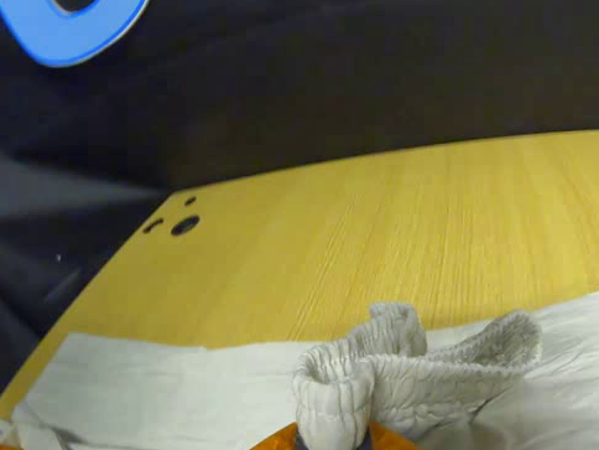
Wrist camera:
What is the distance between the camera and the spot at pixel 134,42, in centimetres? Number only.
52.2
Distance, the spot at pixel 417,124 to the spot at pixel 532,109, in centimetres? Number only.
17.7
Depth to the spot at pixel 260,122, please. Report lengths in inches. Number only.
23.9
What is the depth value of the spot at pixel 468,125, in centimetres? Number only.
53.4
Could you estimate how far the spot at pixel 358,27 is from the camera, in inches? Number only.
18.3
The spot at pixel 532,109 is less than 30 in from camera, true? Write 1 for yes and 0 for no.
1
